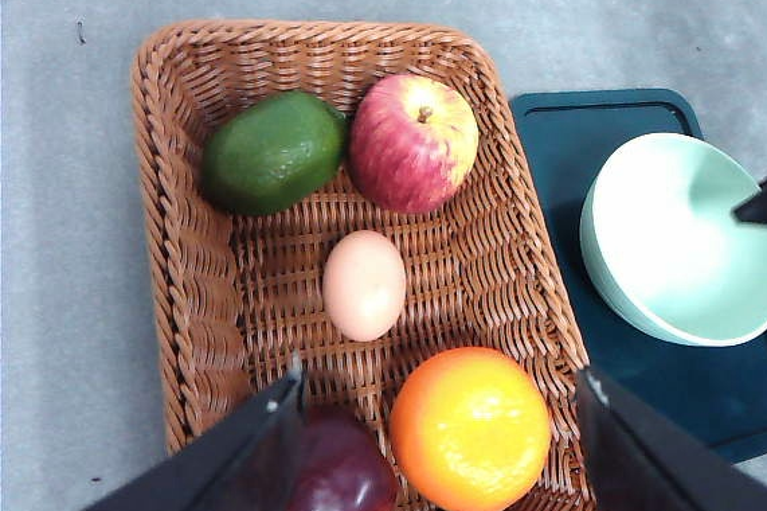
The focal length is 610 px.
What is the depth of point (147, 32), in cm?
37.8
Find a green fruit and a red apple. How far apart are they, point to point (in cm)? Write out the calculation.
Green fruit: at (282, 147), depth ≈ 30.7 cm
Red apple: at (413, 145), depth ≈ 31.3 cm
Gap in the image plane ≈ 6.5 cm
Depth gap = 31.3 − 30.7 = 0.6 cm
Total distance = √(gap in the image plane² + depth gap²) = √(6.5² + 0.6²) = 6.5 cm
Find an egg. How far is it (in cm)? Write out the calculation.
Pixel: (366, 273)
Edge pixels: (364, 230), (364, 340)
Size in pixels = 340 − 230 = 110 px
True size ≈ 5.9 cm
Depth = focal length × true size ÷ size in pixels = 610 × 5.9 ÷ 110 = 32.7 cm
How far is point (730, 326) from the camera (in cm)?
37.4
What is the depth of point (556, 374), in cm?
32.1
